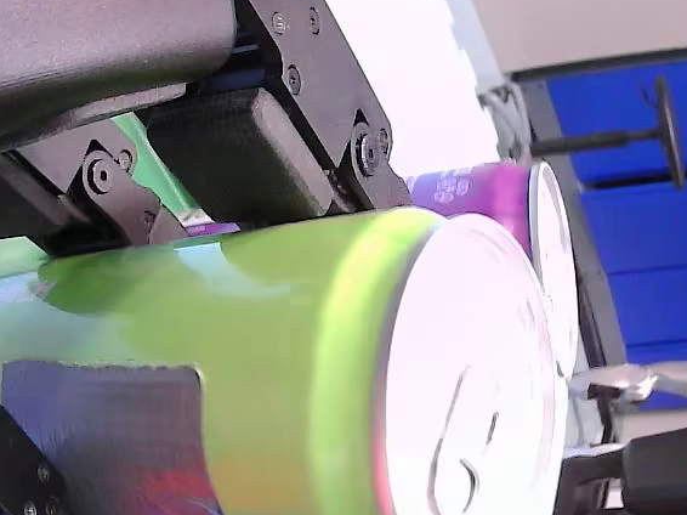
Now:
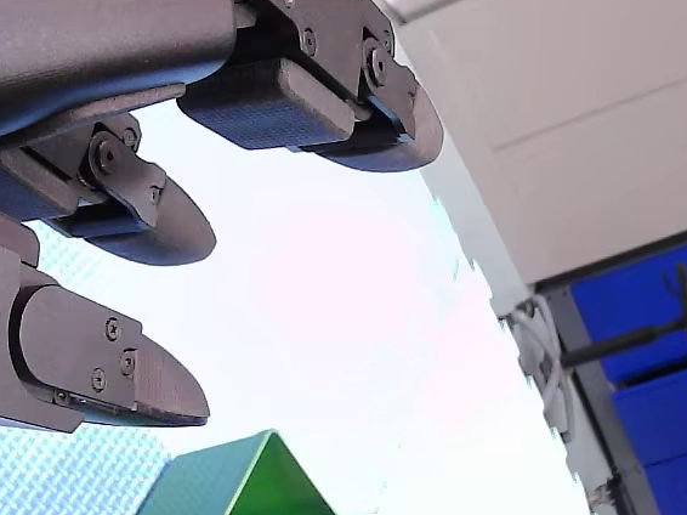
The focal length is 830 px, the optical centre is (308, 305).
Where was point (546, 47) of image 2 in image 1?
out of view
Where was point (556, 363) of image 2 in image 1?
[526, 150]
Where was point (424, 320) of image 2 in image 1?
[375, 22]
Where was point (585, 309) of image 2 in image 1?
[560, 104]
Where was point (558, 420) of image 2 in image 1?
hidden
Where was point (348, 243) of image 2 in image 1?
out of view
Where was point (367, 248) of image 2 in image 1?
out of view
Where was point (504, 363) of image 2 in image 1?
[457, 89]
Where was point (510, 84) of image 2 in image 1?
out of view
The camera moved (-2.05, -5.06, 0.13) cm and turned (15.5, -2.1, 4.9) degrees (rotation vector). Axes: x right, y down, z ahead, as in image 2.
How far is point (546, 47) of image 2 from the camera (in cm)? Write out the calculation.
Same point in image 1: out of view, so can't triangulate
Estimated depth ≈ 217.1 cm
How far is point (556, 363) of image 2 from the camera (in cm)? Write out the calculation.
Same point in image 1: (526, 150)
Lens distortion: too large to triangulate
Estimated depth ≈ 231.6 cm
